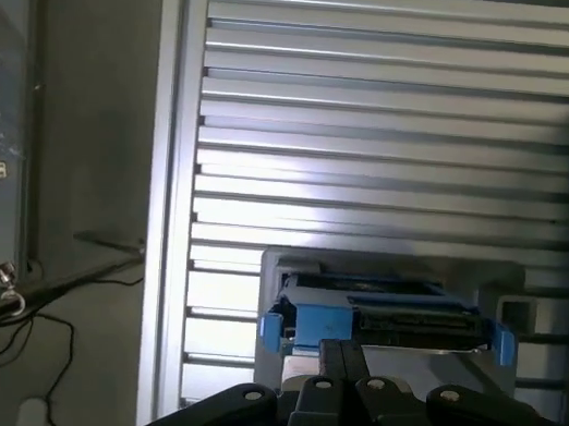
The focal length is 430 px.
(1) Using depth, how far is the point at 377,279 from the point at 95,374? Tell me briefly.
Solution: Around 1165 millimeters.
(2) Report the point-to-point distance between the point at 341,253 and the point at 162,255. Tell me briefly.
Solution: ~149 millimeters
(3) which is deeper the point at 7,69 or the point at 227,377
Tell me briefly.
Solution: The point at 7,69, I'd say.
